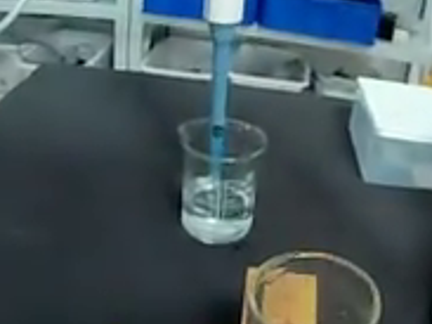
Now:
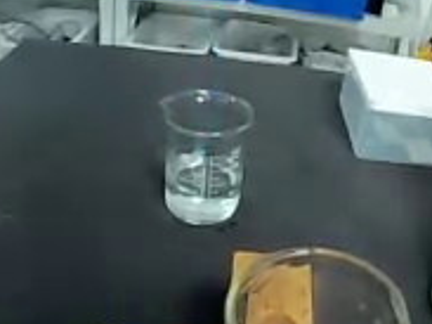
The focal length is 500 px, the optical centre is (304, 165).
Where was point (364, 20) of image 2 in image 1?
[375, 45]
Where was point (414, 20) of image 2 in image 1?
[424, 45]
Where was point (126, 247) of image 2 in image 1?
[144, 263]
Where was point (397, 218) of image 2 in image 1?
[402, 240]
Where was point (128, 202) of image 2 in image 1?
[145, 221]
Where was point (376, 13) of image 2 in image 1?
[387, 38]
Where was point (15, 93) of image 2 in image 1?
[35, 115]
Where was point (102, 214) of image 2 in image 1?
[121, 232]
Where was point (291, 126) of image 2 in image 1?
[302, 151]
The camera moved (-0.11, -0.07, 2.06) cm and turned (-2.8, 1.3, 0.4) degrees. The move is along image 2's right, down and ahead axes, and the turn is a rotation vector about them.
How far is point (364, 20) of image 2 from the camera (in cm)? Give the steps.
Same point in image 1: (375, 45)
Lens distortion: too large to triangulate
Estimated depth ~ 170.6 cm
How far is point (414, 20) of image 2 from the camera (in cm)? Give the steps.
Same point in image 1: (424, 45)
Lens distortion: too large to triangulate
Estimated depth ~ 183.2 cm
